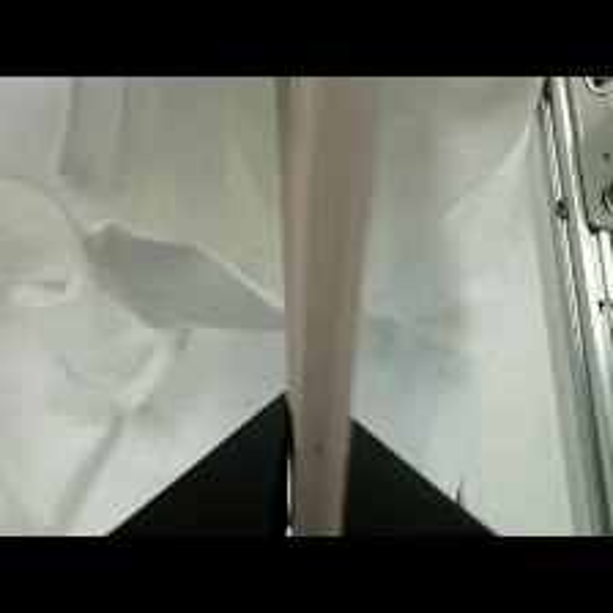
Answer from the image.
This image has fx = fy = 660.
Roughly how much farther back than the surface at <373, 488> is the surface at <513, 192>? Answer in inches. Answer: 10.1 inches
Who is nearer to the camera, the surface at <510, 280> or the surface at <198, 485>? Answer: the surface at <198, 485>
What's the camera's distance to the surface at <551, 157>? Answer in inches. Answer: 13.5 inches
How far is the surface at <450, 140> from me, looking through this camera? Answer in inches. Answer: 12.9 inches
